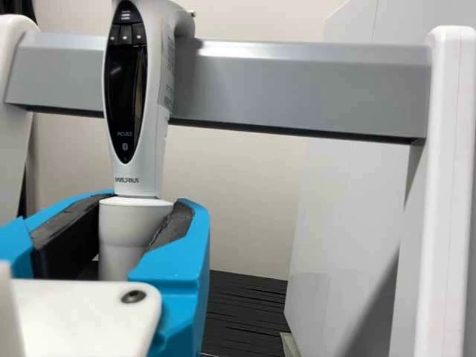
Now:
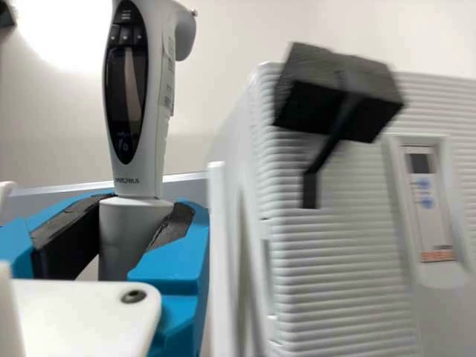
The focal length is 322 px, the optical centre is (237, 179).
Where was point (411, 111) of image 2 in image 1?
out of view
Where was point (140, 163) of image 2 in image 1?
moved
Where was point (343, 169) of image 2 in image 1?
out of view
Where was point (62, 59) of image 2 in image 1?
out of view
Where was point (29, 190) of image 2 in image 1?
[56, 39]
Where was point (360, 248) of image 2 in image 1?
out of view
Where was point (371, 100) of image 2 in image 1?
out of view
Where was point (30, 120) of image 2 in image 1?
out of view
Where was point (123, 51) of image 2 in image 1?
moved
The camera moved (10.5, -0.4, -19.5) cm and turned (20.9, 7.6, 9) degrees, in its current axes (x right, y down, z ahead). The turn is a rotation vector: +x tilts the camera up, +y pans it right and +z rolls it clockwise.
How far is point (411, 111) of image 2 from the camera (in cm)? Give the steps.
In image 1: out of view, so can't triangulate
Depth by eye ~ 36.4 cm
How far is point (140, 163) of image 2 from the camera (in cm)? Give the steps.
In image 1: it moved, so can't triangulate
Depth by eye ~ 11.9 cm
